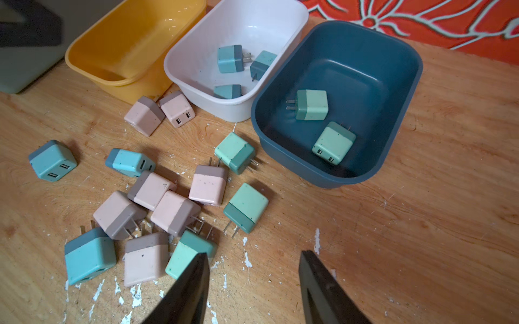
From the wrist camera's view, if the gripper slides right, is it moving toward or away from the light blue plug at (128, 162)?
Answer: Away from
Measuring the gap starting at the mint green plug at (334, 143) and ending at the gripper, which direction would the ruler point, from the camera's view, right or left?
Answer: Left
If the photo is flipped horizontally, on which side of the light blue plug at (128, 162) would the mint green plug at (334, 143) appear: right or left?
Answer: Left
